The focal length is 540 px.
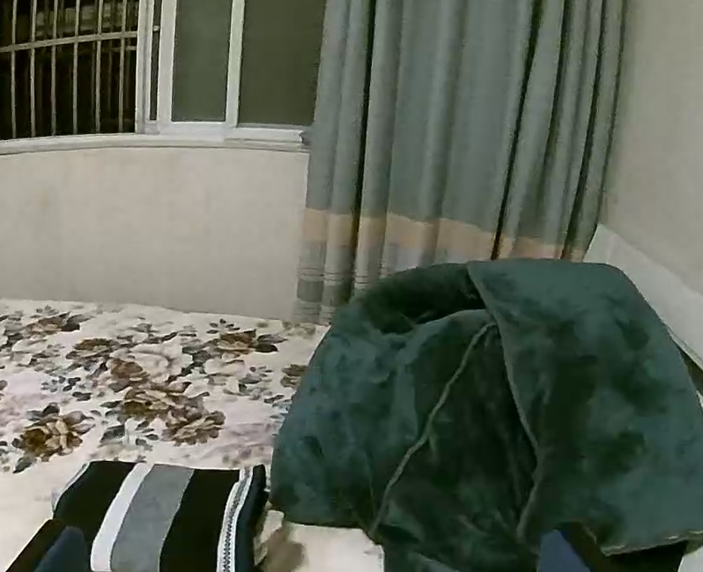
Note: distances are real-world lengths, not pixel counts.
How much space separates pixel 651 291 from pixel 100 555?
3.950 feet

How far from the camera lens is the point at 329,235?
4.941 feet

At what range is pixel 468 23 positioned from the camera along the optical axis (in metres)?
1.33

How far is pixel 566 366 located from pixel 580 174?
85.7 centimetres

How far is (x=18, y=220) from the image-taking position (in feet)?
5.21

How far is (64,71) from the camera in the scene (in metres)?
1.60

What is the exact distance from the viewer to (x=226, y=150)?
4.998 feet

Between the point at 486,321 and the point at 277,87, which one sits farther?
the point at 277,87

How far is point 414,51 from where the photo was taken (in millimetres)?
1373

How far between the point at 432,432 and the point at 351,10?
1.06m

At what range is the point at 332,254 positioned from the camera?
60.01 inches

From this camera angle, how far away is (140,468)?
689 mm

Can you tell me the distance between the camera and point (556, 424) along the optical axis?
0.77 m

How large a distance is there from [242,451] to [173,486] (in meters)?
0.31

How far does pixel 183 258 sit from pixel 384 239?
2.032 ft

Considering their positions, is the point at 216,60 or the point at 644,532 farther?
the point at 216,60

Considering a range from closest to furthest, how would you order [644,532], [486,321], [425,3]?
[644,532] → [486,321] → [425,3]

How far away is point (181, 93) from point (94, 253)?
1.920 feet

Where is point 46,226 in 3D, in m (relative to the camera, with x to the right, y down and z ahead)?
(-1.007, -0.228, 1.596)

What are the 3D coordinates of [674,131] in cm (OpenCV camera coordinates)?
(77.9, -39.9, 110.6)

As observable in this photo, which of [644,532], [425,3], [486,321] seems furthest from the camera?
[425,3]

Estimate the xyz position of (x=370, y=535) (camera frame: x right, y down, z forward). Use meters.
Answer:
(0.034, 0.386, 0.780)

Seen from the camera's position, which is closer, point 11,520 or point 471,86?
point 11,520
